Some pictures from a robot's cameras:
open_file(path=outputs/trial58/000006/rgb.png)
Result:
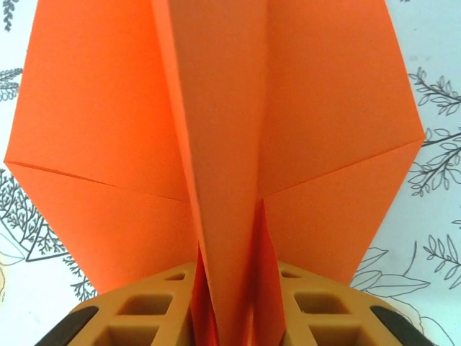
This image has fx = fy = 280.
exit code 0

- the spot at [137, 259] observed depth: 8.7 cm
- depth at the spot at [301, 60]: 8.0 cm
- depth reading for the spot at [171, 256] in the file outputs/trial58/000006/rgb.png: 8.7 cm
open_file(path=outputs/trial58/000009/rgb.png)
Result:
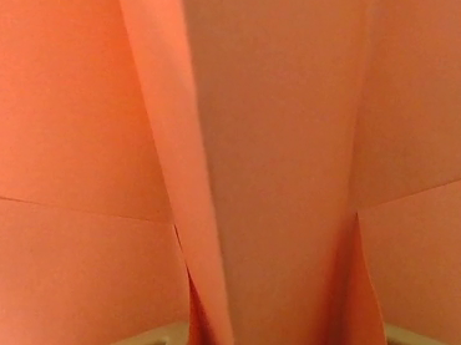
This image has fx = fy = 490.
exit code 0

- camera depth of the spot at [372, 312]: 7.5 cm
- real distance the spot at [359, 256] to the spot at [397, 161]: 1.7 cm
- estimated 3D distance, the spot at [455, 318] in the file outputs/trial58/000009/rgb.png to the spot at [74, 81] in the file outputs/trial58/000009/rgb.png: 7.8 cm
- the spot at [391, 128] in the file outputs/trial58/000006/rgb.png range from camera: 8.4 cm
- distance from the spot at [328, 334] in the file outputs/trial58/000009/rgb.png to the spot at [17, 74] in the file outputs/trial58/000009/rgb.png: 6.9 cm
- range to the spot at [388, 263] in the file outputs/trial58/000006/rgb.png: 9.1 cm
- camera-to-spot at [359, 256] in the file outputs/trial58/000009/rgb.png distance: 8.1 cm
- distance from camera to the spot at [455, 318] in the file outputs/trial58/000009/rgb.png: 8.4 cm
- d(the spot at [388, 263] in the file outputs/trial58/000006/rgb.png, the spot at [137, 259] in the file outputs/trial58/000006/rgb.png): 8.0 cm
